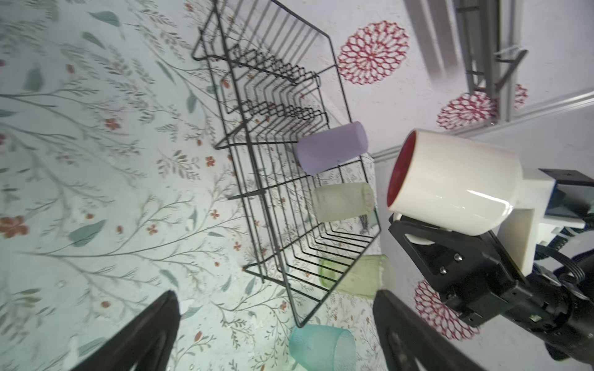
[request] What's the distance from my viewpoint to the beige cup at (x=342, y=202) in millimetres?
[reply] 425
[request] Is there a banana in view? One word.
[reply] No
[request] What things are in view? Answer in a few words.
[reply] Cups, wire rack, floral tablecloth, red lacy mats, robot arm
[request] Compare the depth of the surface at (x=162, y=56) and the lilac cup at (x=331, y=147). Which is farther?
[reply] lilac cup at (x=331, y=147)
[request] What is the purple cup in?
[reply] The purple cup is in the black wire rack.
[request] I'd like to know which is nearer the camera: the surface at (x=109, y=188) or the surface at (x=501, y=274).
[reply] surface at (x=501, y=274)
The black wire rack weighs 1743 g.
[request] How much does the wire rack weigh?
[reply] The wire rack weighs 1743 g.
